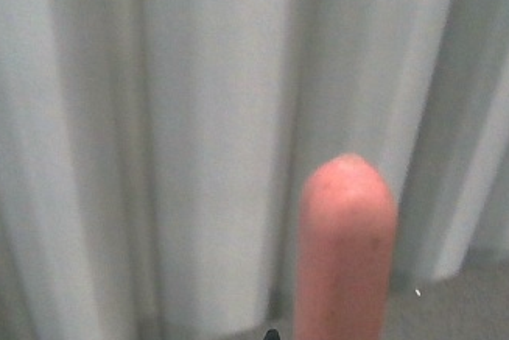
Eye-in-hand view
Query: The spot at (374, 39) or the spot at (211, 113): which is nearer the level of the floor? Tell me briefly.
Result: The spot at (211, 113) is lower.
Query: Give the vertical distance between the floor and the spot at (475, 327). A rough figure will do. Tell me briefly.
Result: Its height is 0 mm.
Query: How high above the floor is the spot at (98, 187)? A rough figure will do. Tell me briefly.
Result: It's 183 mm up.
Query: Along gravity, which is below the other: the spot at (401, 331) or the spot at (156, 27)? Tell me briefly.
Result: The spot at (401, 331) is lower.
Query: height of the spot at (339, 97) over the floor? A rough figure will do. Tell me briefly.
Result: It's 199 mm up.
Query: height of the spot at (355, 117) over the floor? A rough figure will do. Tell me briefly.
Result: It's 187 mm up.
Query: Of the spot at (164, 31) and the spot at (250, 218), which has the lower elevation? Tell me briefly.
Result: The spot at (250, 218) is lower.
